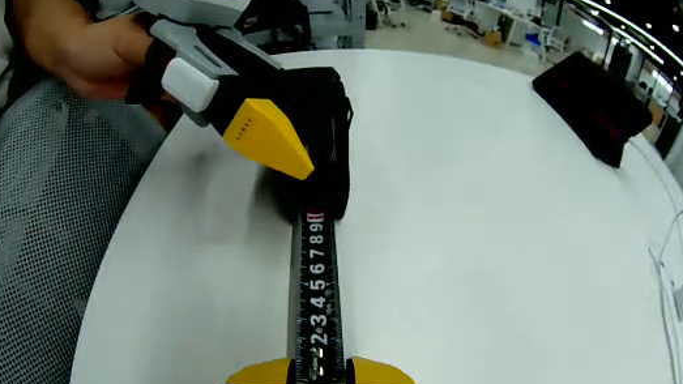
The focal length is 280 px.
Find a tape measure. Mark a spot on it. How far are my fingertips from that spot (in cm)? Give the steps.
Where the fingertips would meet: pixel (329, 347), depth ≈ 12.5 cm
Tape measure: pixel (315, 293), depth ≈ 13.6 cm
Ahead = object depth − fingertip depth = 13.6 − 12.5 = 1.1 cm
Right of the fingertips ≈ -0.7 cm
Down from the fingertips ≈ -2.6 cm
Straight-line distance = √(ahead² + right² + down²) = √(1.1² + (-0.7)² + (-2.6)²) = 2.9 cm
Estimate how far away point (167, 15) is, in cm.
12.1
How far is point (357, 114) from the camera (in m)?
0.27
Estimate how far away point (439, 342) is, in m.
0.13
